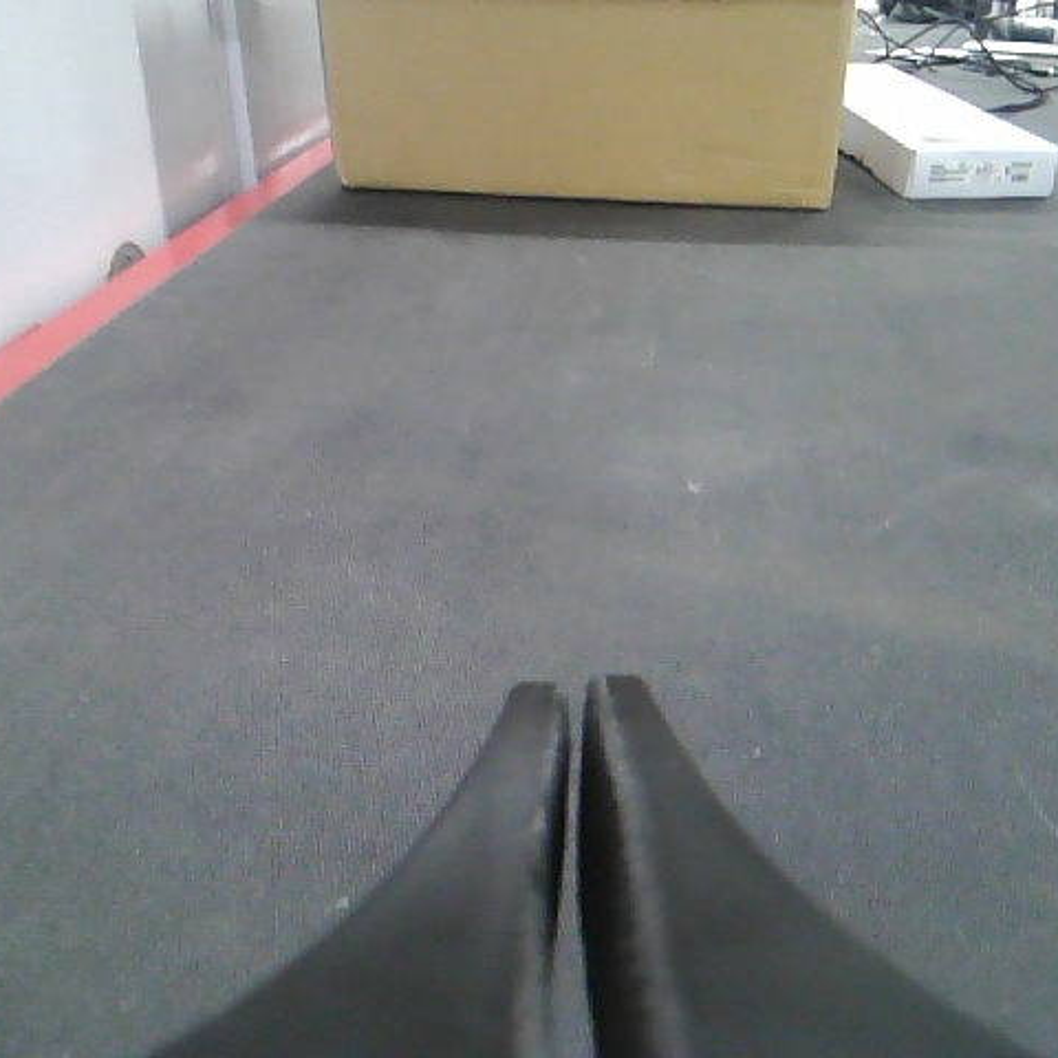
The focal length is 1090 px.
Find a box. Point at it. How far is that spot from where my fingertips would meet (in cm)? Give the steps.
Where the fingertips would meet: at (583, 750), depth ≈ 12.0 cm
Box: at (646, 100), depth ≈ 95.7 cm
Ahead = object depth - fingertip depth = 95.7 - 12.0 = 83.7 cm
Right of the fingertips ≈ 5.7 cm
Down from the fingertips ≈ -36.0 cm
Distance = √(ahead² + right² + down²) = √(83.7² + 5.7² + (-36.0)²) = 91.3 cm
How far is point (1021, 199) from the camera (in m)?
1.03
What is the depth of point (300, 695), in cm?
37.3
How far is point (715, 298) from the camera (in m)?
0.77
